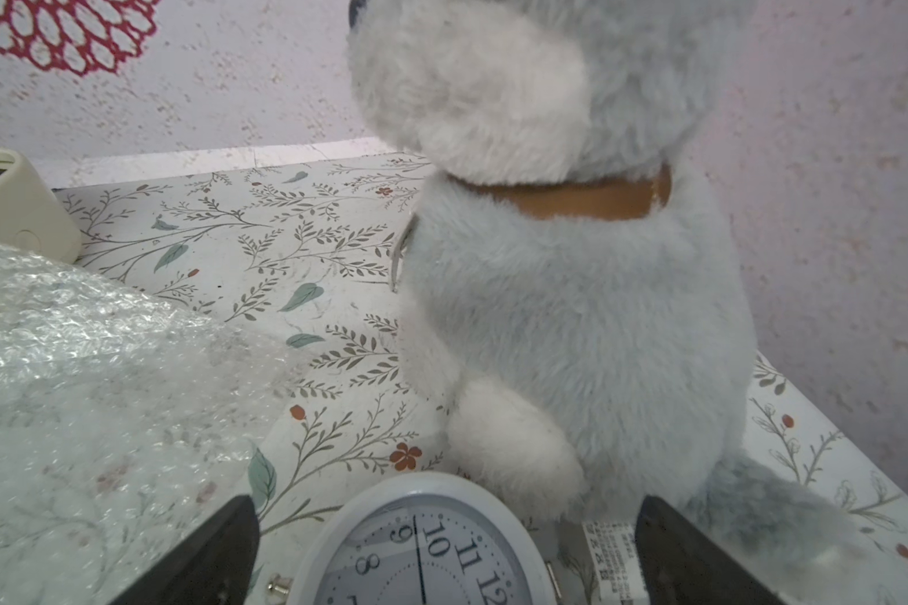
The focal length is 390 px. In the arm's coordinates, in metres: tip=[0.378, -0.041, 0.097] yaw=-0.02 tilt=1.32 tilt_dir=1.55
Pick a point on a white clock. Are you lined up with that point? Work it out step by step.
White clock: pixel (426, 578)
Going straight down, the gripper lands at: (449, 585)
Error right in the picture ≈ -0.008 m
Error up in the picture ≈ 0.001 m
Picture right, in the arm's axes = (cos(yaw), sin(yaw)) = (cos(-0.02), sin(-0.02)) = (1.000, -0.020)
Picture up, in the arm's axes = (-sin(yaw), cos(yaw)) = (0.020, 1.000)
Move = error right × picture right + error up × picture up = -0.008 × (1.000, -0.020) + 0.001 × (0.020, 1.000) = (-0.008, 0.001) m
Goal = tip + move = (0.378, -0.041) + (-0.008, 0.001) = (0.370, -0.040) m
Length of the move = √((-0.008)² + 0.001²) = 0.008 m
Lined up (within 0.02 m)? 0.008 < 0.02, so yes
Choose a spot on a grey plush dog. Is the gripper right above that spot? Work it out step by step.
Grey plush dog: pixel (559, 319)
Going straight down, the gripper lands at: (449, 585)
Error right in the picture ≈ 0.034 m
Error up in the picture ≈ 0.049 m
Picture right, in the arm's axes = (cos(yaw), sin(yaw)) = (cos(-0.02), sin(-0.02)) = (1.000, -0.020)
Picture up, in the arm's axes = (-sin(yaw), cos(yaw)) = (0.020, 1.000)
Move = error right × picture right + error up × picture up = 0.034 × (1.000, -0.020) + 0.049 × (0.020, 1.000) = (0.035, 0.048) m
Goal = tip + move = (0.378, -0.041) + (0.035, 0.048) = (0.413, 0.007) m
Length of the move = √(0.035² + 0.048²) = 0.059 m
Lined up (within 0.02 m)? 0.059 ≥ 0.02, so no
